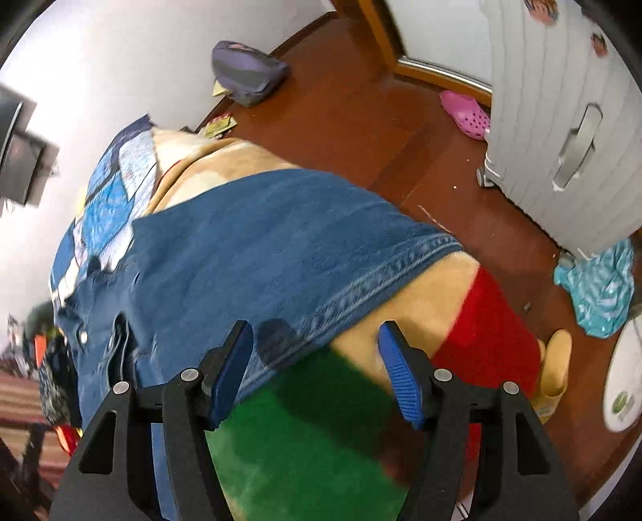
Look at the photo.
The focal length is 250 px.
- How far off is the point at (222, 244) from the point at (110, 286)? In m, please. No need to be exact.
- Best guess: 0.26 m.
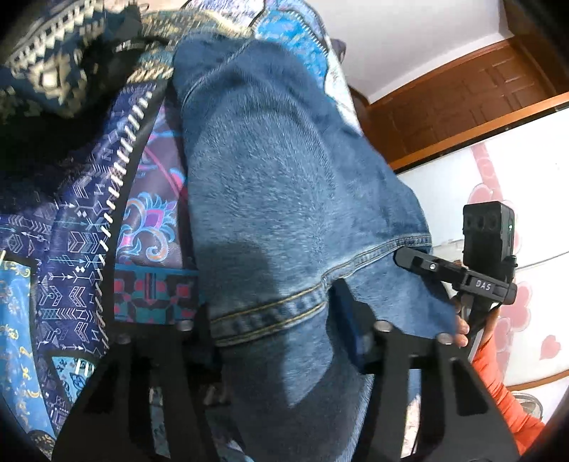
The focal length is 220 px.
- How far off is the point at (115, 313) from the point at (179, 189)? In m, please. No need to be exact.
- Best guess: 0.09 m.
